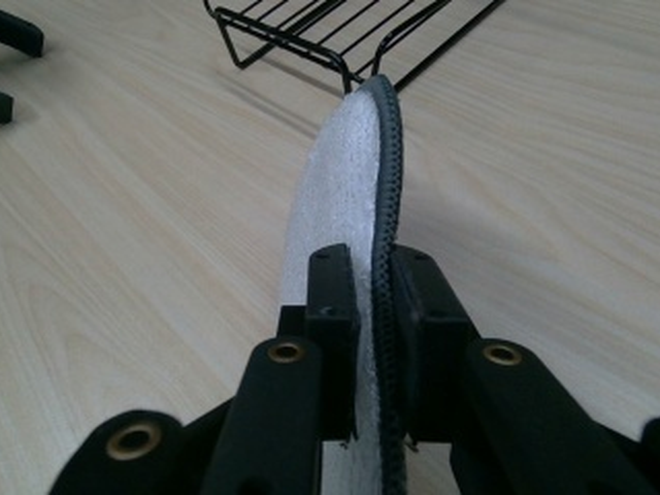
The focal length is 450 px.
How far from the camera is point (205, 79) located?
30.4cm

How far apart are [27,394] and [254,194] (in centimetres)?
13.9

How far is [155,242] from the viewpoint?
231 mm

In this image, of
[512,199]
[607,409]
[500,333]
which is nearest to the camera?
[607,409]

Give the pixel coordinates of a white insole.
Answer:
(341, 186)

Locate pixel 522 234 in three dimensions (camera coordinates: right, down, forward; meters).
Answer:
(0.086, -0.006, 0.200)

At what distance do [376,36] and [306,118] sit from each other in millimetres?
85

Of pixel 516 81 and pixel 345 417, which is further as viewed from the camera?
pixel 516 81

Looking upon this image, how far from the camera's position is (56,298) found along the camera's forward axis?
22.1cm

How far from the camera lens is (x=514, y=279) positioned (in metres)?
0.189

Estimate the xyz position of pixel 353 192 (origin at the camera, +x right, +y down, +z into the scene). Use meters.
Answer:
(0.006, -0.015, 0.124)

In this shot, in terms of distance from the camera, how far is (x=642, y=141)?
0.714ft

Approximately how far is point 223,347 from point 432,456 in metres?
0.094

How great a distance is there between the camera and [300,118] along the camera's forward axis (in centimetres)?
26.6

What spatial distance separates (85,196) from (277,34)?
0.144m

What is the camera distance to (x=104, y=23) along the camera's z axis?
37.3 cm

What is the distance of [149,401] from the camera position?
7.23 inches
